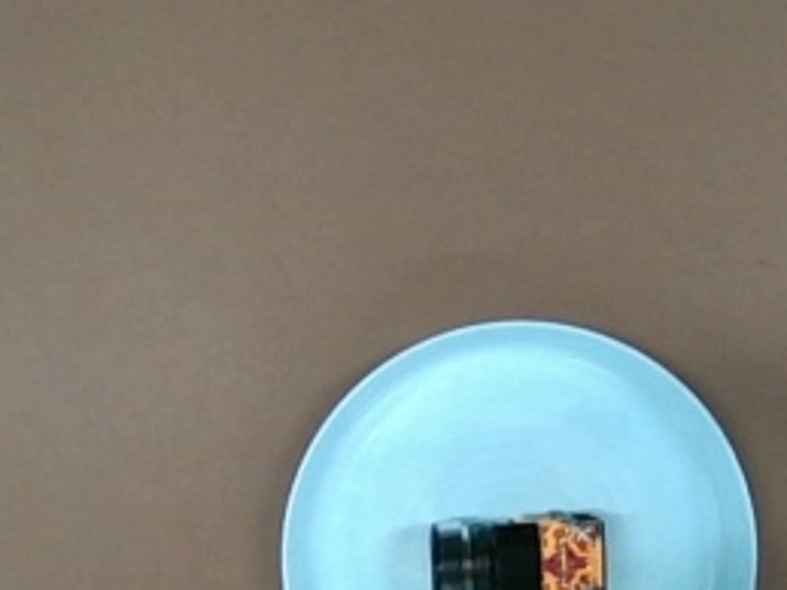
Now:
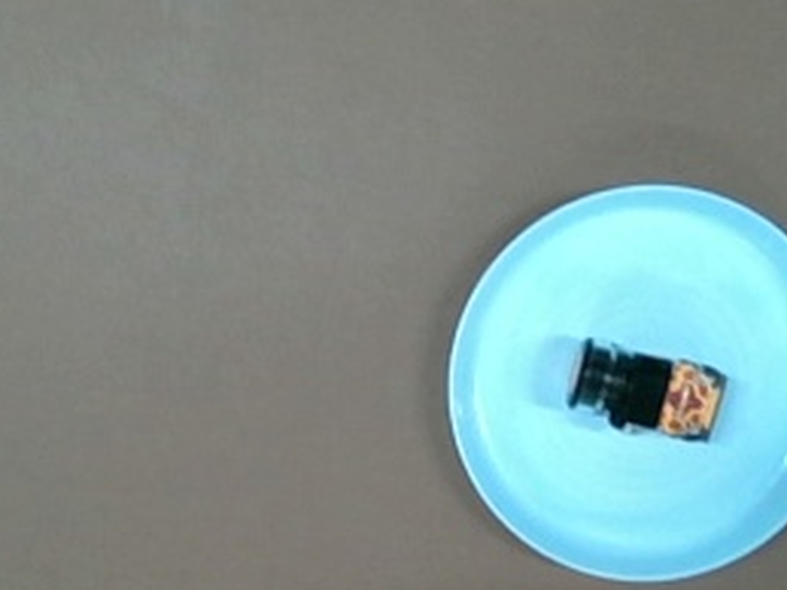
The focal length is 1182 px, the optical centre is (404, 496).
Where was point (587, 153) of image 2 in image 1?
[368, 314]
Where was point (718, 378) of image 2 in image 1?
[596, 524]
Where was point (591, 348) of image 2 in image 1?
[437, 535]
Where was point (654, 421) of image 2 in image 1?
out of view
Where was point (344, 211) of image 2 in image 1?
[118, 461]
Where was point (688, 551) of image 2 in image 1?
out of view
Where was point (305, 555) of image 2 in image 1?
out of view
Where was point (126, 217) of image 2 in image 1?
out of view
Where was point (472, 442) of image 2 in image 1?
out of view
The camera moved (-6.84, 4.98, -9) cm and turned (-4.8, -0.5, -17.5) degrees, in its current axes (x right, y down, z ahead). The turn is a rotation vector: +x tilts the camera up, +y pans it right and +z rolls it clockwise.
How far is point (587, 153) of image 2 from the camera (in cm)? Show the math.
Match in image 1: (368, 314)
Lens distortion: small
With the camera's turn undone = (368, 314) rotated by (4.8, 0.5, 17.5) degrees = (450, 212)
Disparity in x = 450 - 587 = -137 px
Pixels from centre = 450 - 404 = 46 px
Depth = (focal length * move right - pixels from centre * move ahead) / disparity = (1182 * (-6.84) - 46 * (-9)) / (-137) = (-8084.88 - (-414)) / (-137) = -7670.88 / (-137) = 56.0 cm
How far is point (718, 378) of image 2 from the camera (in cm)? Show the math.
Match in image 1: (596, 524)
Lens distortion: small
With the camera's turn undone = (596, 524) rotated by (4.8, 0.5, 17.5) degrees = (604, 485)
Disparity in x = 604 - 718 = -114 px
Pixels from centre = 604 - 404 = 200 px
Depth = (focal length * move right - pixels from centre * move ahead) / disparity = (1182 * (-6.84) - 200 * (-9)) / (-114) = (-8084.88 - (-1800)) / (-114) = -6284.88 / (-114) = 55.1 cm
